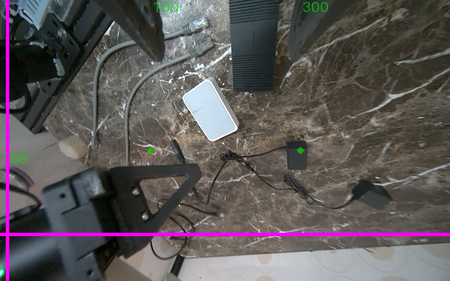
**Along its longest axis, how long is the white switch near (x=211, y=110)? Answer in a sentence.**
It's about 10.4 centimeters long.

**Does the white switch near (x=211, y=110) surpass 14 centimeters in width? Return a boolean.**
false

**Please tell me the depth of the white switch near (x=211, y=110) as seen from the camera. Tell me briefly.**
Maybe 29.8 centimeters.

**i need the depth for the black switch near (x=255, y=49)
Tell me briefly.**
Close to 23.1 centimeters.

